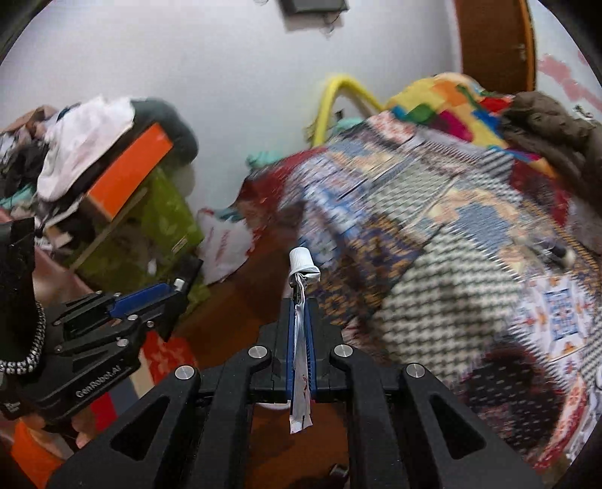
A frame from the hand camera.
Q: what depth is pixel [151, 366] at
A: 0.486 metres
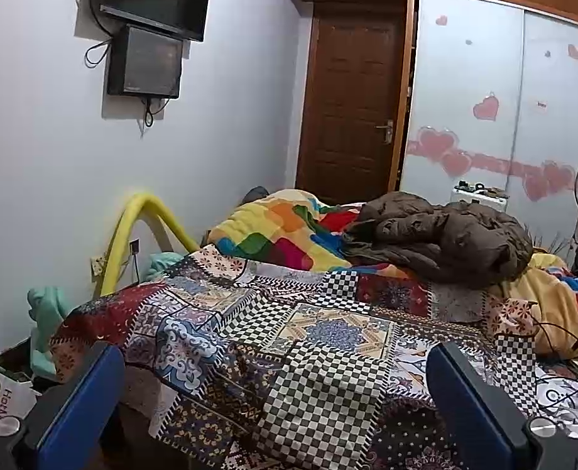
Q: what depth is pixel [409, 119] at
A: 2.503 metres
